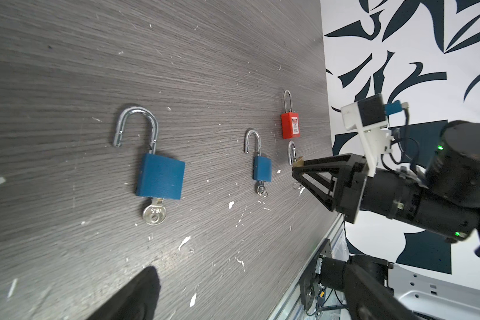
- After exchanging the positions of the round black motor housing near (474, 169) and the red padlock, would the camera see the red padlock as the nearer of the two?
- yes
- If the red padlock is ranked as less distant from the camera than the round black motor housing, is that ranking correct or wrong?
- wrong
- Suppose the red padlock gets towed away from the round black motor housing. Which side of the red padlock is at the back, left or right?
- right
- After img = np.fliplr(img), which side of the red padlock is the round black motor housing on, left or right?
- left
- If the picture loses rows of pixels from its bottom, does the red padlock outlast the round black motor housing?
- yes
